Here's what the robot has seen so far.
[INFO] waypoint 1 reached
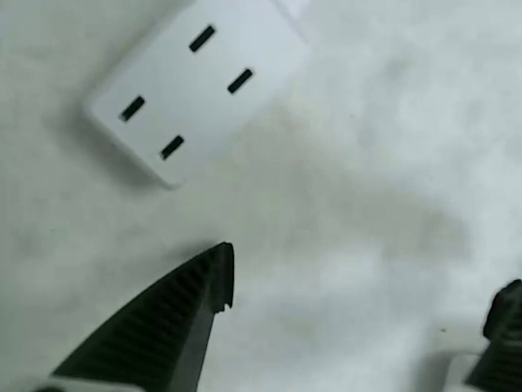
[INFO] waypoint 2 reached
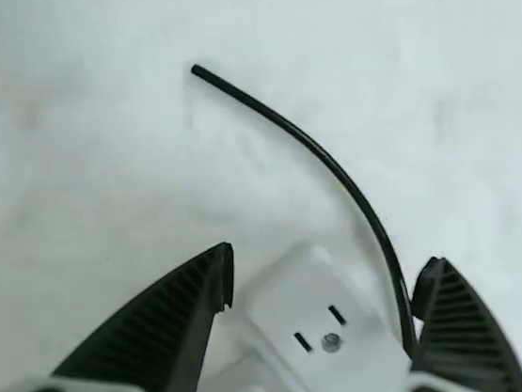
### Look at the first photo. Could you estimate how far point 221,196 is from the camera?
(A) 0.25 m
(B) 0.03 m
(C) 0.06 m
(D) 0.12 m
(D)

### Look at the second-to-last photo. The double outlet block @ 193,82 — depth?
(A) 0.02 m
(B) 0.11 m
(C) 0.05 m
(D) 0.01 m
(B)

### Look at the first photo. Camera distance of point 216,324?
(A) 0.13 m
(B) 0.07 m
(A)

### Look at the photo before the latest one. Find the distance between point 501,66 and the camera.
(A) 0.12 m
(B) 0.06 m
(A)

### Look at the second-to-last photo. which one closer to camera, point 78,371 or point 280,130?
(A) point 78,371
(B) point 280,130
(A)

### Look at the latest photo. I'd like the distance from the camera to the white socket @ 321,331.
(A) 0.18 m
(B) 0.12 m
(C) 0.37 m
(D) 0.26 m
(B)

